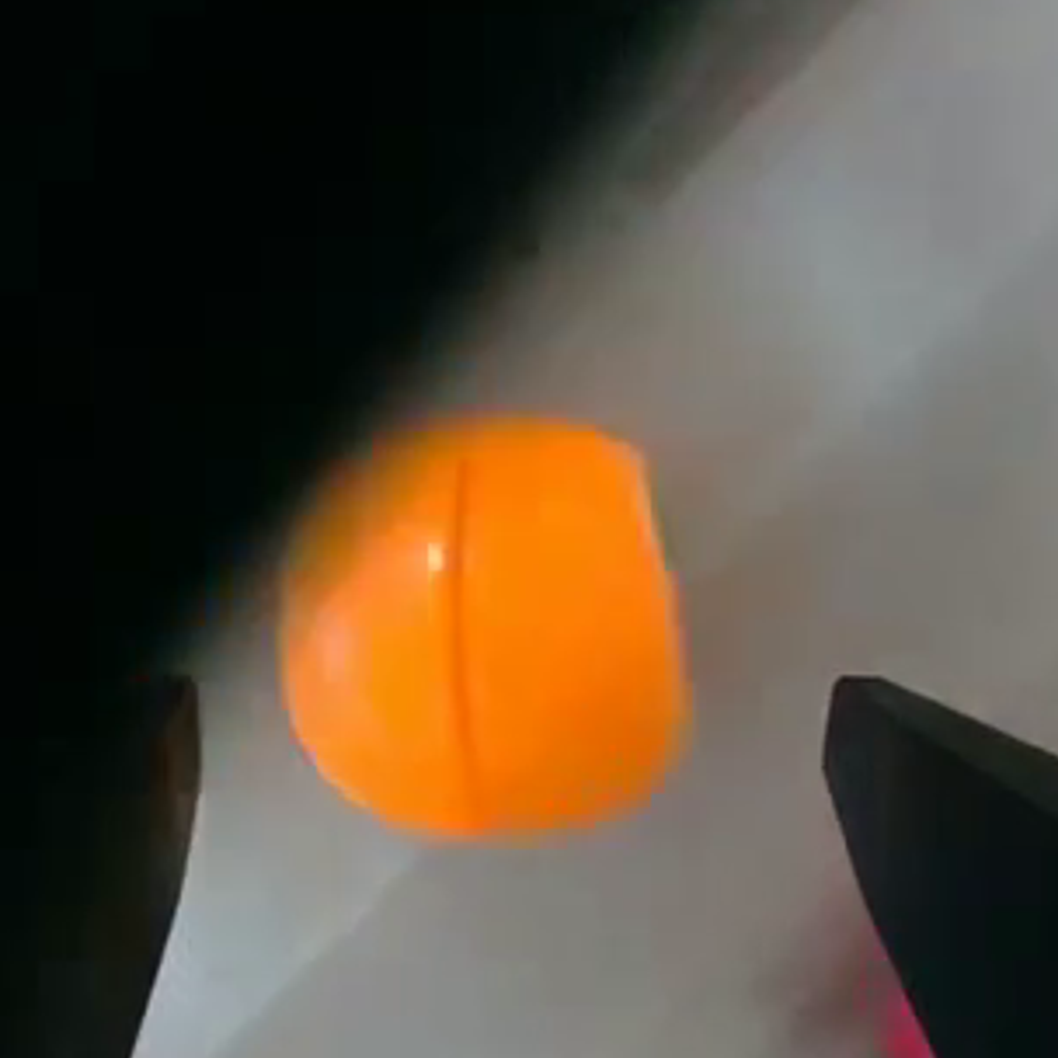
Let me know whether the orange toy fruit at (482, 631) exceeds 0.077 metres in width.
Options: Yes | No
-> No
distance from camera to the orange toy fruit at (482, 631)?
Options: 0.122 metres | 0.061 metres
-> 0.122 metres
